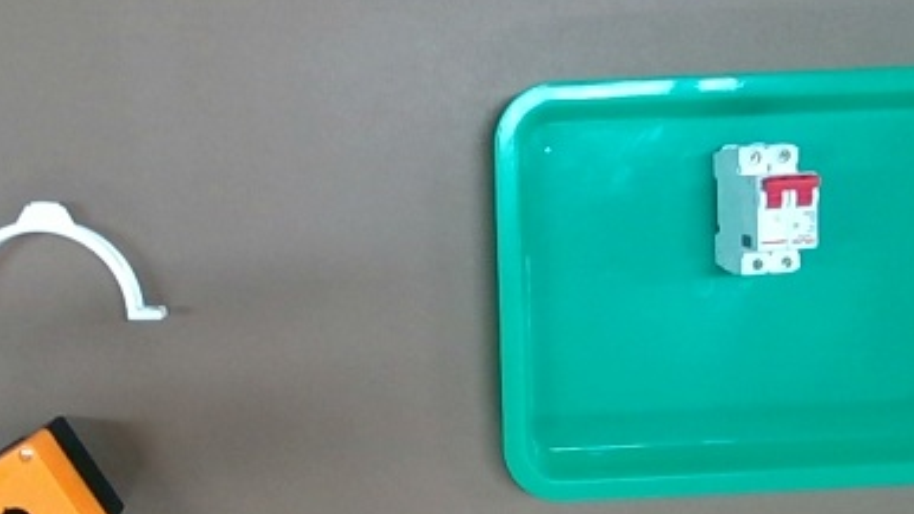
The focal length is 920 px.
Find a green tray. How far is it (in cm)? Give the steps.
Position in the image: (661, 375)
Edge pixels: (759, 73), (778, 490)
Size in pixels = sqrt((778 - 759)^2 + (490 - 73)^2) = 417 px
True size ≈ 26.3 cm
Depth = focal length * true size / size in pixels = 920 * 26.3 / 417 = 58.0 cm
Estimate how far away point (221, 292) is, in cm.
59.5
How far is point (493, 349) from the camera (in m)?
0.601
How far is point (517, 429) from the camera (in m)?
0.584
